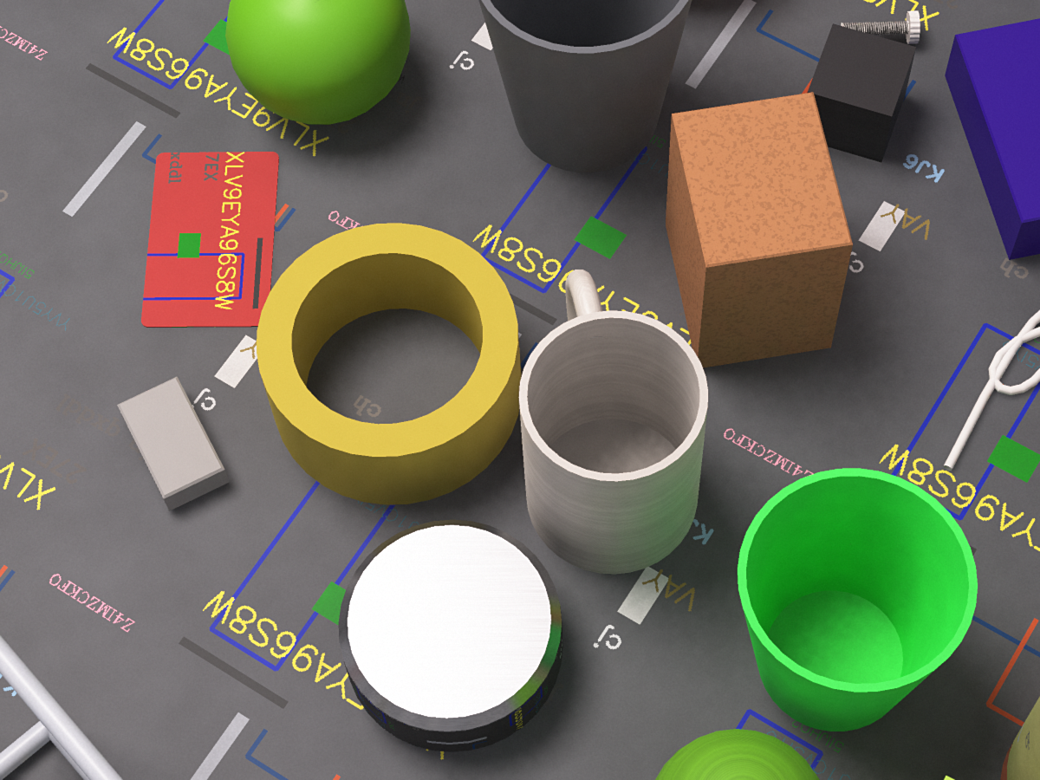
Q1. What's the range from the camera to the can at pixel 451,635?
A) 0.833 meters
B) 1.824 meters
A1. A

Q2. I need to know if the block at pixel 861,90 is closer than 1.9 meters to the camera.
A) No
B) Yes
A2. B

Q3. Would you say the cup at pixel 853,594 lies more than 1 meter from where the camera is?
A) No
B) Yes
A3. A

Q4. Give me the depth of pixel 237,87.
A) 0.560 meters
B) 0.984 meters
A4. B

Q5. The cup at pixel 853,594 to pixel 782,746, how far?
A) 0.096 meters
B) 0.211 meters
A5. A

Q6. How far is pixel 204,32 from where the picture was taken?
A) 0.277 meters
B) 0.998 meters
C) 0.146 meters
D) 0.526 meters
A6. B

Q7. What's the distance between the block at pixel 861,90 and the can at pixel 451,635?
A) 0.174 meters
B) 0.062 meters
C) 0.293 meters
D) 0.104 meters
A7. C

